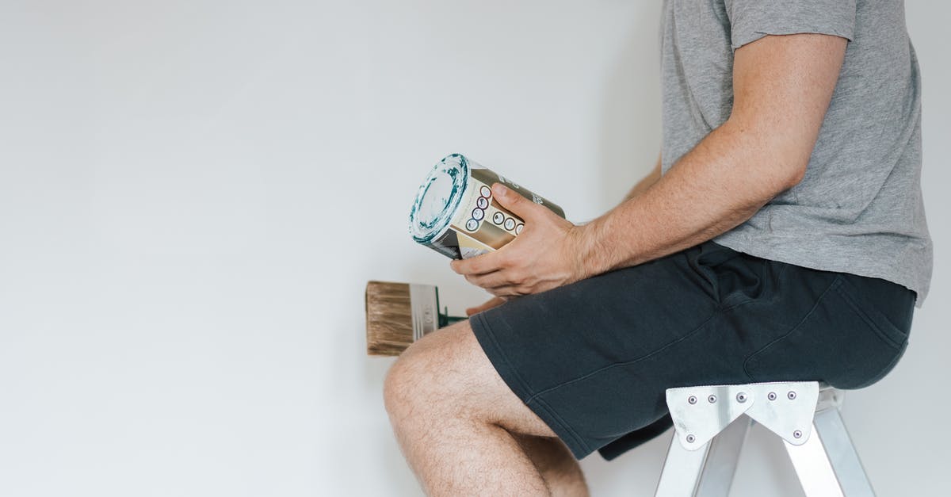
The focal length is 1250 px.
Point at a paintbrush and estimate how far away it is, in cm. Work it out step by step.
Pixel: (401, 315)
Edges: (366, 327), (438, 303)
Apparent size = √((438 − 366)² + (327 − 303)²) = 76 px
Real size ≈ 8.9 cm
Distance = focal length × real size ÷ apparent size = 1250 × 8.9 ÷ 76 = 146.4 cm
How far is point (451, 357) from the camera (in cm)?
123.4
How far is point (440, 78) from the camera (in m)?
1.913
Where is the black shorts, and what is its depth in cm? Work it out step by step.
Pixel: (686, 337)
Edges: (493, 364), (911, 307)
Apparent size = √((911 − 493)² + (364 − 307)²) = 422 px
Real size ≈ 41.1 cm
Distance = focal length × real size ÷ apparent size = 1250 × 41.1 ÷ 422 = 121.7 cm
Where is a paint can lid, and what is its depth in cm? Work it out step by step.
Pixel: (438, 198)
Edges: (418, 242), (460, 154)
Apparent size = √((460 − 418)² + (242 − 154)²) = 98 px
Real size ≈ 10.0 cm
Distance = focal length × real size ÷ apparent size = 1250 × 10.0 ÷ 98 = 127.6 cm
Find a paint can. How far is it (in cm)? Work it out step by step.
Pixel: (465, 211)
Edges: (412, 208), (564, 212)
Apparent size = √((564 − 412)² + (212 − 208)²) = 152 px
Real size ≈ 15.5 cm
Distance = focal length × real size ÷ apparent size = 1250 × 15.5 ÷ 152 = 127.5 cm
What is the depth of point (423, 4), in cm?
192.1
